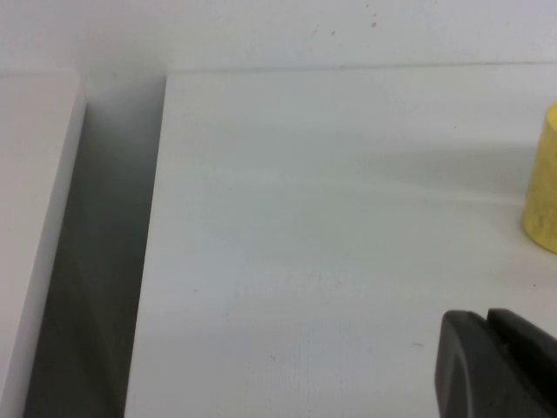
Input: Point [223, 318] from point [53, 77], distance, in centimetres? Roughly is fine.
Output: 40cm.
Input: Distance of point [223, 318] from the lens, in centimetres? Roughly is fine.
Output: 32cm.
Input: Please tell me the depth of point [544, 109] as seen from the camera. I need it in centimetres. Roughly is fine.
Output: 52cm.
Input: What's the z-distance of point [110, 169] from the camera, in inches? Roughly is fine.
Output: 26in.
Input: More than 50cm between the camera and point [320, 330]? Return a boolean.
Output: False
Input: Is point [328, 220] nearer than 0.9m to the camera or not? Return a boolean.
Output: True
